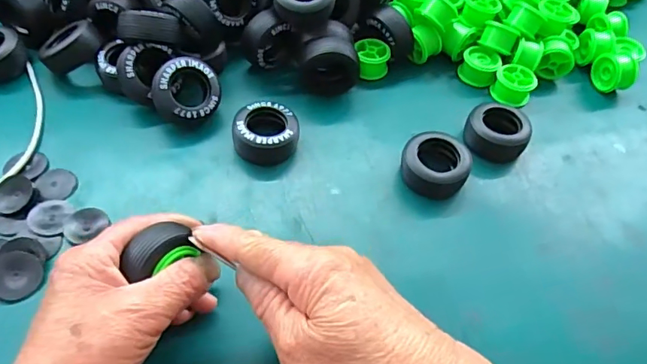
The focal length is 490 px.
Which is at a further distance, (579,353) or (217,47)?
(217,47)

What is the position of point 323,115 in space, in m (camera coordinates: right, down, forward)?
(0.000, -0.055, 0.405)

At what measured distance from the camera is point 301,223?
34.1cm

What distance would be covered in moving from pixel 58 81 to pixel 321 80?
22.1 cm

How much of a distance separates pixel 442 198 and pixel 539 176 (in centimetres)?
8.3

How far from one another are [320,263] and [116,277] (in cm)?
9.9

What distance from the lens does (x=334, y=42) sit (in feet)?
1.30

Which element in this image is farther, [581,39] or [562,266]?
[581,39]

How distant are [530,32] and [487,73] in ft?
0.18

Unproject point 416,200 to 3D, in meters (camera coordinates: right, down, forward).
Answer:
(0.068, 0.014, 0.363)

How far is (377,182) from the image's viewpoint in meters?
0.37

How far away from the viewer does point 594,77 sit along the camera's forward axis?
45.5 centimetres

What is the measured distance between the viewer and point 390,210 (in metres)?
0.35

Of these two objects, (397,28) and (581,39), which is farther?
(581,39)

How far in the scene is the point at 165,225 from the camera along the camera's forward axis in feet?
0.88

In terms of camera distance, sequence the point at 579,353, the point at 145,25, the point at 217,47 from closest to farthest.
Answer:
the point at 579,353
the point at 145,25
the point at 217,47

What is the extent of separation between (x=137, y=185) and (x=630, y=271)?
34.6 centimetres

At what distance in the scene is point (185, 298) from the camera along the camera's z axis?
23.9 cm

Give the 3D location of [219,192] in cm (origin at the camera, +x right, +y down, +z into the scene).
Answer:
(-7.4, 0.8, 35.0)

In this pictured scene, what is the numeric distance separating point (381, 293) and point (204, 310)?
122 millimetres

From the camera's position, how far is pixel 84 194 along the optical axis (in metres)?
0.34

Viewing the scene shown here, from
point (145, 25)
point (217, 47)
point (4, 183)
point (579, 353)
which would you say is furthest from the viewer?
point (217, 47)

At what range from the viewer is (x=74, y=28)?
393 millimetres
